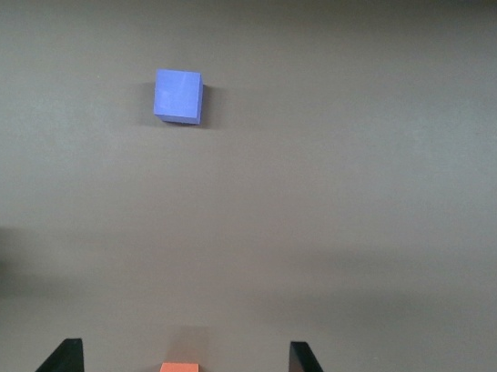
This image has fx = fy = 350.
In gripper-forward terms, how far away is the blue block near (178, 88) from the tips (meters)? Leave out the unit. 0.332
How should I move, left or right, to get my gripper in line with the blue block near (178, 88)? left
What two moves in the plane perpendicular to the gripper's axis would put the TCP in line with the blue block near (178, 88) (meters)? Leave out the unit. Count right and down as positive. -0.031, -0.198
